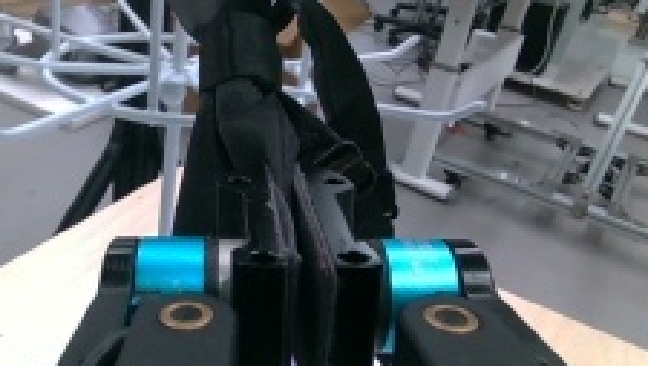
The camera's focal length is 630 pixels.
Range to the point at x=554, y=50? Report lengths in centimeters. Around 318.1 cm
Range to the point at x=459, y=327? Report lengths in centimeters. Around 7.4 cm
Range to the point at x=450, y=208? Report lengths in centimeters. Around 194.8 cm
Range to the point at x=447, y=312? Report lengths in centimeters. Around 7.6 cm
